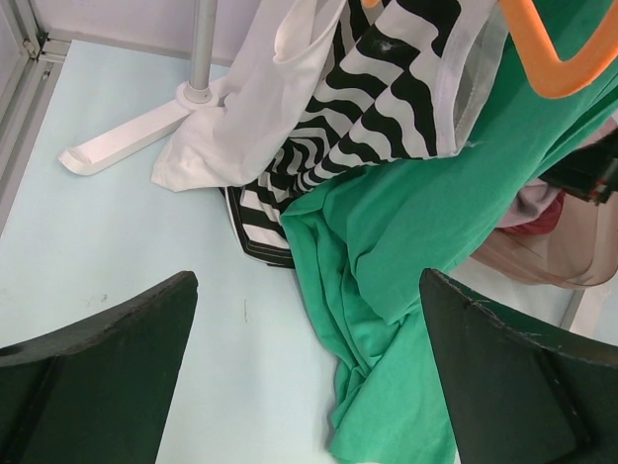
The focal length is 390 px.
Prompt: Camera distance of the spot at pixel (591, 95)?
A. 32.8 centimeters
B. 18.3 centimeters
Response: B. 18.3 centimeters

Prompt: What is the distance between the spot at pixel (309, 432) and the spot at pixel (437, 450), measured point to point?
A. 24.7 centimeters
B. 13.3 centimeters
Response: B. 13.3 centimeters

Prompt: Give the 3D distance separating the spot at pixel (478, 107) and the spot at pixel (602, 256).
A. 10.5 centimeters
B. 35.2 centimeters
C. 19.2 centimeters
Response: B. 35.2 centimeters

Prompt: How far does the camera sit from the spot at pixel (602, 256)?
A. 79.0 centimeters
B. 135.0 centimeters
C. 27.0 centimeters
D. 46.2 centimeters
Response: D. 46.2 centimeters

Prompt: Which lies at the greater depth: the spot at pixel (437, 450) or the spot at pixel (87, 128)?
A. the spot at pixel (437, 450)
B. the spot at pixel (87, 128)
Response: B. the spot at pixel (87, 128)

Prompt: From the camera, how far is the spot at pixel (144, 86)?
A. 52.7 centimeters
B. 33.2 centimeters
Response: A. 52.7 centimeters

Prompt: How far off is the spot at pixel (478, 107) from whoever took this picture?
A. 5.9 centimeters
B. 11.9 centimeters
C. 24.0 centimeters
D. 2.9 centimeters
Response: C. 24.0 centimeters

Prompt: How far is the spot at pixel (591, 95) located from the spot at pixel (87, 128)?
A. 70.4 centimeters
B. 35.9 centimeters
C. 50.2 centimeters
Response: C. 50.2 centimeters

